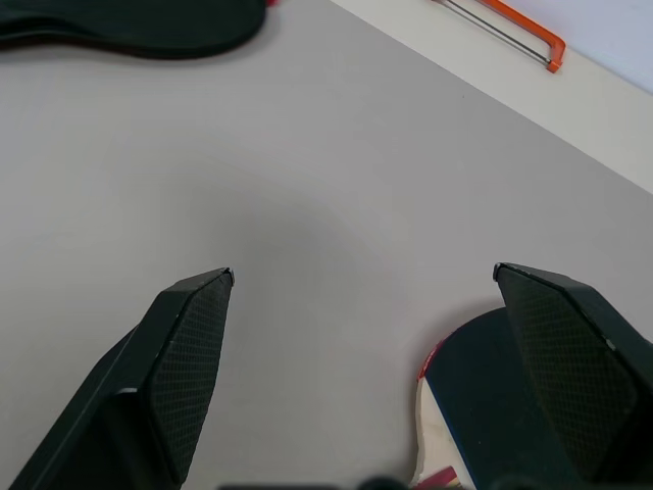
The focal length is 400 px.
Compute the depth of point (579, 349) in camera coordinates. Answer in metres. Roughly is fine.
0.07 m
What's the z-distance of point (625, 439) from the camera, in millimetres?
61 mm
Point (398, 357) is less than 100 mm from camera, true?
no
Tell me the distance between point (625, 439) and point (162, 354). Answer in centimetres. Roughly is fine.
7 cm
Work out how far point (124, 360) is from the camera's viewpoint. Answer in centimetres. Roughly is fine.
6 cm
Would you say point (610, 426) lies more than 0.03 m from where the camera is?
yes
